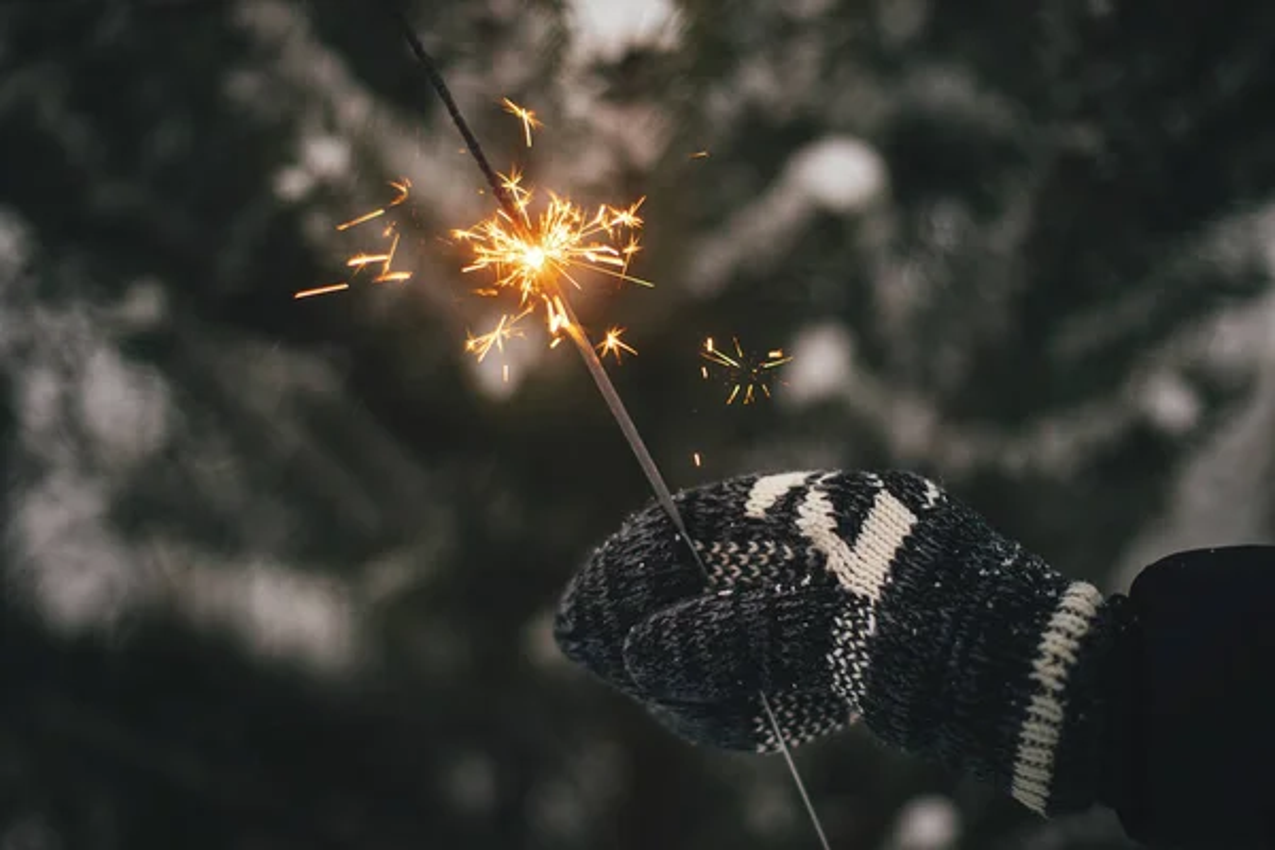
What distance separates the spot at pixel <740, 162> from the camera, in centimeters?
about 60.9 centimeters
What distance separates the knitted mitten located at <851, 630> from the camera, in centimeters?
about 40.9 centimeters
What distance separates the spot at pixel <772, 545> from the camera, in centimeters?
about 42.1 centimeters
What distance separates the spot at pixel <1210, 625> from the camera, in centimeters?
about 36.1 centimeters
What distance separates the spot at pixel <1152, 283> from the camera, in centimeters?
about 61.2 centimeters
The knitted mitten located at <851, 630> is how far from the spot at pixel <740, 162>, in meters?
about 0.294 meters
